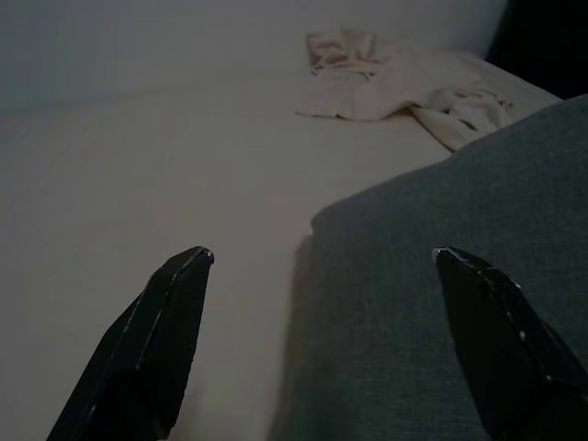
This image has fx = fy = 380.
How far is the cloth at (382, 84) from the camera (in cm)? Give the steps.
Physical size ≈ 41.4 cm
Edges: (312, 68), (507, 114)
Apparent size = √((507 - 312)² + (114 - 68)²) = 200 px
Depth = focal length × physical size / apparent size = 380 × 41.4 / 200 = 78.7 cm
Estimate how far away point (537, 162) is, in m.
0.18
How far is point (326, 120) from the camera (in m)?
0.70
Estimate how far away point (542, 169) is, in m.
0.18
